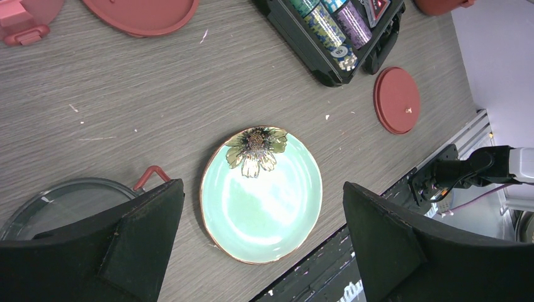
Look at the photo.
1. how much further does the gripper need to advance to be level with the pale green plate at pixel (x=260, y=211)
Estimated 4.4 in.
